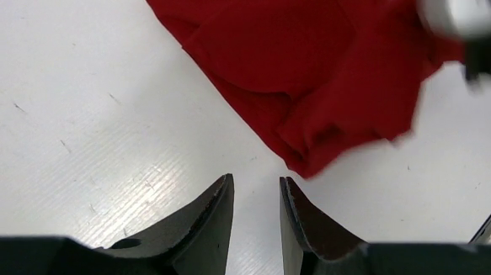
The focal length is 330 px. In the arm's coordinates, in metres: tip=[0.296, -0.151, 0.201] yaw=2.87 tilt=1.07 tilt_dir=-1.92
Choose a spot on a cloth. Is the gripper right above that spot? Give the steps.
Cloth: at (321, 59)
Going straight down, the gripper lands at: (234, 194)
Gap right in the picture ≈ 0.087 m
Gap up in the picture ≈ 0.144 m
Picture right, in the arm's axes = (cos(yaw), sin(yaw)) = (cos(2.87), sin(2.87)) = (-0.963, 0.268)
Picture up, in the arm's axes = (-sin(yaw), cos(yaw)) = (-0.268, -0.963)
Move = gap right × picture right + gap up × picture up = 0.087 × (-0.963, 0.268) + 0.144 × (-0.268, -0.963) = (-0.122, -0.115) m
Goal = tip + move = (0.296, -0.151) + (-0.122, -0.115) = (0.174, -0.266) m
Length of the move = √((-0.122)² + (-0.115)²) = 0.168 m
Lined up (within 0.02 m)? 0.168 ≥ 0.02, so no
